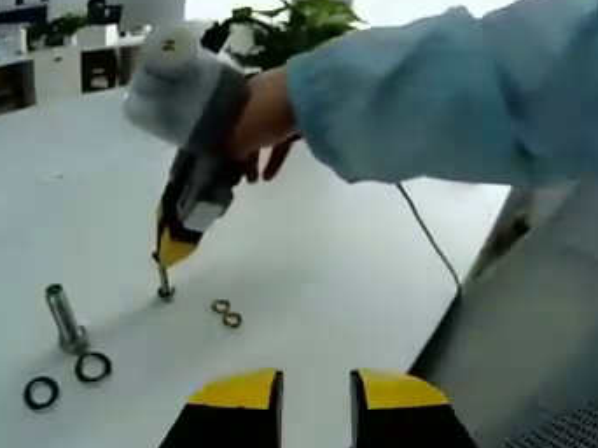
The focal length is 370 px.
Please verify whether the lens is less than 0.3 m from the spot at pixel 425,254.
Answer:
no
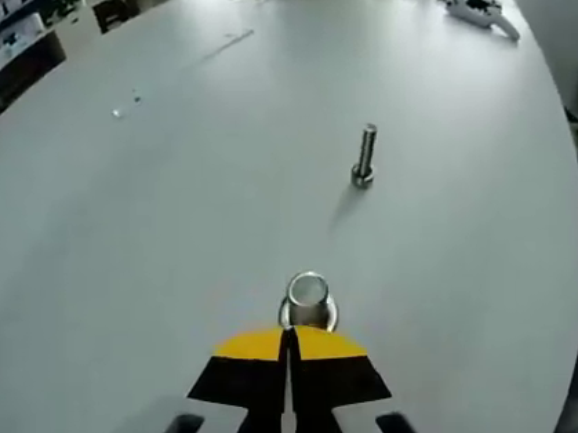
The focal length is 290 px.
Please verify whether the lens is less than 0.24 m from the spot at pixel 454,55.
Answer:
no
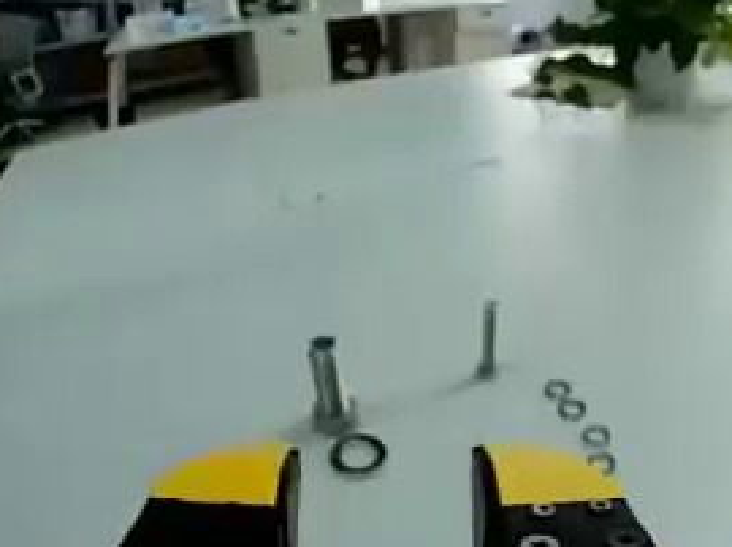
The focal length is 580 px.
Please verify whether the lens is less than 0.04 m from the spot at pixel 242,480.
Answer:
no
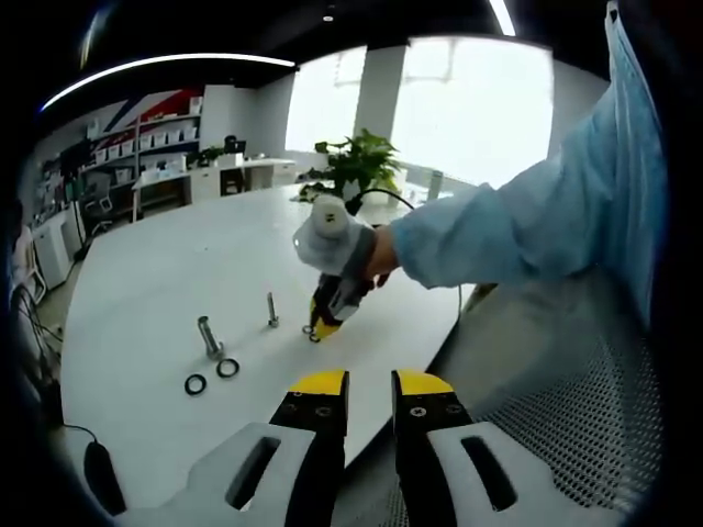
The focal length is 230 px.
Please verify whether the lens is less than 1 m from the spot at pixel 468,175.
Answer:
no
